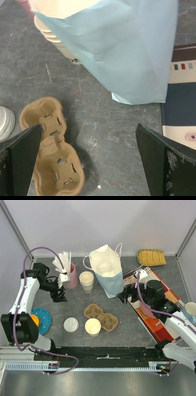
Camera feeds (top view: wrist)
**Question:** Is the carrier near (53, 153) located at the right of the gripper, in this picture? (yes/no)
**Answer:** no

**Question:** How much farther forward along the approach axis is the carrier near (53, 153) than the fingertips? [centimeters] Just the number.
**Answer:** 7.4

